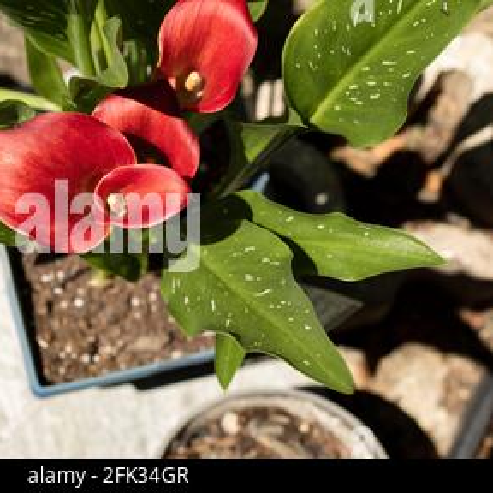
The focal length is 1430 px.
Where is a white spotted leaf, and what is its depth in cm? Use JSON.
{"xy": [252, 300], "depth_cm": 78.1}
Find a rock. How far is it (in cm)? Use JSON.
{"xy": [428, 389], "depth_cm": 116.0}
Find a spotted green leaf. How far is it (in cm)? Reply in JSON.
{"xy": [341, 240], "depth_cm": 80.9}
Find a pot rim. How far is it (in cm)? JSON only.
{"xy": [315, 403], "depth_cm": 99.0}
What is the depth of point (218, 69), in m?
0.796
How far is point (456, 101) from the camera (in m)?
1.147
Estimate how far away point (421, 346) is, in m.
1.174
